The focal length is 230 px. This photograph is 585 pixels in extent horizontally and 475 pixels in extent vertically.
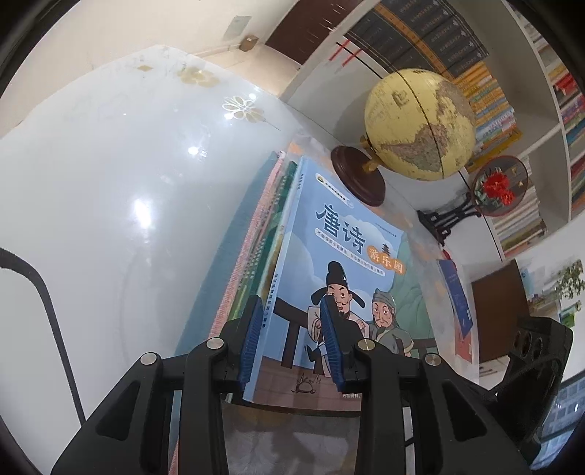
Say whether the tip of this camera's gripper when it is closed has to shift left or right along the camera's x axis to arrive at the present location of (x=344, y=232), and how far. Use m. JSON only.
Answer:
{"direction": "right", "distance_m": 0.049}

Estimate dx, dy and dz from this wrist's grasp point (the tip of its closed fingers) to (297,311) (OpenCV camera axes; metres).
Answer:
(0.005, 0.007, 0.006)

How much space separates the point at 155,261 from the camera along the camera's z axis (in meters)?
0.155

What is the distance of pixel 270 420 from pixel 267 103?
462 millimetres

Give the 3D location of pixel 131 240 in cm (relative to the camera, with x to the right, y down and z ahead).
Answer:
(-12.8, -0.2, 14.8)

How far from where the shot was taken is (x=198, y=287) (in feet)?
0.547

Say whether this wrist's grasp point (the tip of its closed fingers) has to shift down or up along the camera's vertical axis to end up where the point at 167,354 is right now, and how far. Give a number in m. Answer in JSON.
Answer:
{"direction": "down", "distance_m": 0.045}

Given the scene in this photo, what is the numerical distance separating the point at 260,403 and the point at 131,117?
31.0 cm

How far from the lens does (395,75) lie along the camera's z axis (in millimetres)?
230

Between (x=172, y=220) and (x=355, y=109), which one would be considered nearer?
(x=172, y=220)

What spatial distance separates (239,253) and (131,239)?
0.098m

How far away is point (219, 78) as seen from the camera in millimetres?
323

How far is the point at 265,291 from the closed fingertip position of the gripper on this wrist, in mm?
16

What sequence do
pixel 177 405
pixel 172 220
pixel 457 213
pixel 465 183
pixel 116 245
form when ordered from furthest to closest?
pixel 457 213, pixel 465 183, pixel 172 220, pixel 116 245, pixel 177 405

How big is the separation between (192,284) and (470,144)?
1.241 ft

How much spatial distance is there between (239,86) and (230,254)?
345 mm

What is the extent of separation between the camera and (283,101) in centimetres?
39.5

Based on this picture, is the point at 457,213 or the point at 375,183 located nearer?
the point at 375,183

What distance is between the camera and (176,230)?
0.176m

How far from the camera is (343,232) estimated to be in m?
0.199

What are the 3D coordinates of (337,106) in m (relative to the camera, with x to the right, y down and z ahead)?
(0.096, -0.276, 0.386)

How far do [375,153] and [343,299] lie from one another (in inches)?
10.95

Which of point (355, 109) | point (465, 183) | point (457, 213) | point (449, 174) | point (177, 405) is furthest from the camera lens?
point (457, 213)

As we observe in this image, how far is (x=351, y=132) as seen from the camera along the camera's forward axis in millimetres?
425

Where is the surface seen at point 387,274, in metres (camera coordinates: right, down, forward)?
(0.097, 0.031, 0.208)

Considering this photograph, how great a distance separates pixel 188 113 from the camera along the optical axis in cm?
24.4

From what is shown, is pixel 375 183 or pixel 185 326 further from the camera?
pixel 375 183
